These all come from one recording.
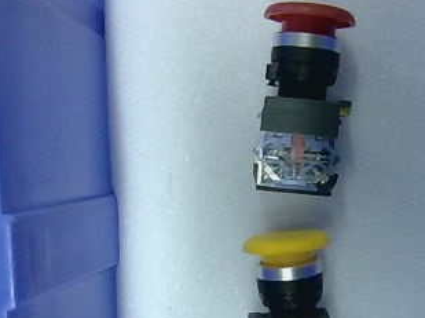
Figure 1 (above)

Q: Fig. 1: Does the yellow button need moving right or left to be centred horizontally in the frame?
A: Left.
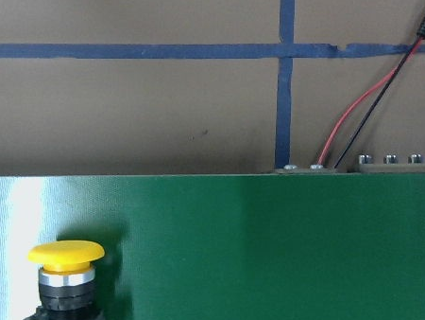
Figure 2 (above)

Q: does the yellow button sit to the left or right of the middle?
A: Left.
